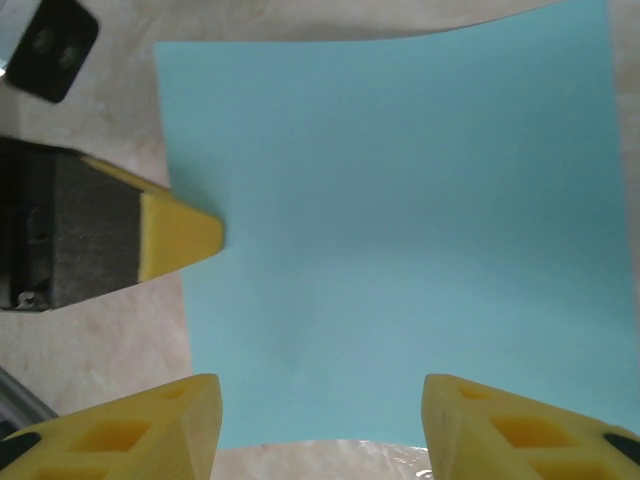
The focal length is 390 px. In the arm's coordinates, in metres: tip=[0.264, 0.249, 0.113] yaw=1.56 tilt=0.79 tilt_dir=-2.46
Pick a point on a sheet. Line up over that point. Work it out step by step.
Sheet: pixel (400, 220)
Spot straight below the gripper: (443, 345)
Error right in the image ≈ -0.019 m
Error up in the image ≈ 0.060 m
Image right, in the arm's axes = (cos(yaw), sin(yaw)) = (cos(1.56), sin(1.56)) = (0.011, 1.000)
Image up, in the arm's axes = (-sin(yaw), cos(yaw)) = (-1.000, 0.011)
Move = error right × image right + error up × image up = -0.019 × (0.011, 1.000) + 0.060 × (-1.000, 0.011) = (-0.060, -0.018) m
Goal = tip + move = (0.264, 0.249) + (-0.060, -0.018) = (0.204, 0.231) m
Distance to move = √((-0.060)² + (-0.018)²) = 0.063 m
Lined up before the move (within 0.02 m)? 0.063 ≥ 0.02, so no
